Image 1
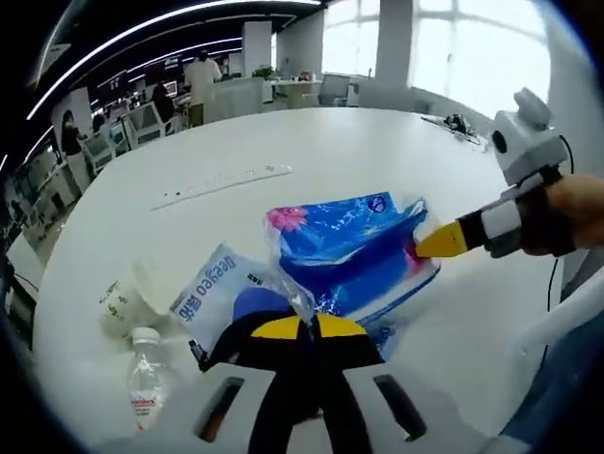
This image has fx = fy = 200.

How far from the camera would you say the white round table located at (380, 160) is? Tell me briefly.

Close to 17.7 in.

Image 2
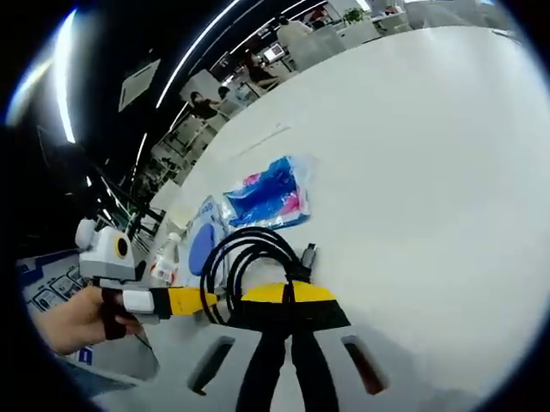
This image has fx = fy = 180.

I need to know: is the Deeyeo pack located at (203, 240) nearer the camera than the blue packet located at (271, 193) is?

no

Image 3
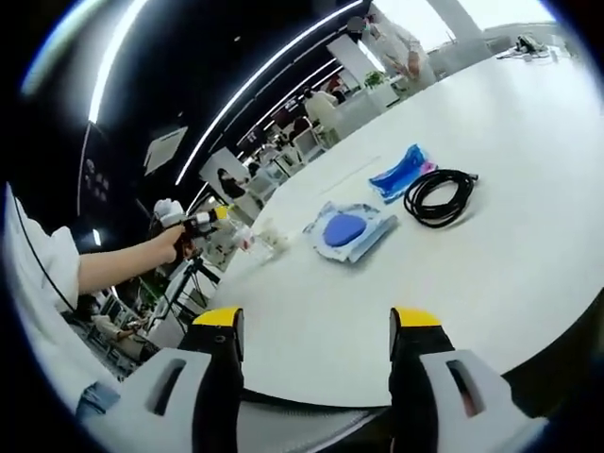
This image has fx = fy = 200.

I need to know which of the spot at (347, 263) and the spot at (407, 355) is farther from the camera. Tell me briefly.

Farther: the spot at (347, 263)

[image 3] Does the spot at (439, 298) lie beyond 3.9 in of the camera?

yes

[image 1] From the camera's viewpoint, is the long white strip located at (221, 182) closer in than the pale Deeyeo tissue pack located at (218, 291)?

no

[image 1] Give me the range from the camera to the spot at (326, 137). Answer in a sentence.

It's 22.1 in away.

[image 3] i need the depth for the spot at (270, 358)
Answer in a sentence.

It's roughly 10.1 in from the lens.

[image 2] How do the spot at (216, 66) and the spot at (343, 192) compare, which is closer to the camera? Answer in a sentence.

It looks like the spot at (343, 192) is nearer.

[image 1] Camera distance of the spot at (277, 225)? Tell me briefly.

Roughly 6.4 in from the viewpoint.

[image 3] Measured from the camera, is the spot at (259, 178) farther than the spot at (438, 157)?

yes

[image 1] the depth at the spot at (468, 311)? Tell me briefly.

6.9 in.

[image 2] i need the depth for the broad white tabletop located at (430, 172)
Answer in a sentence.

It's 4.9 in away.

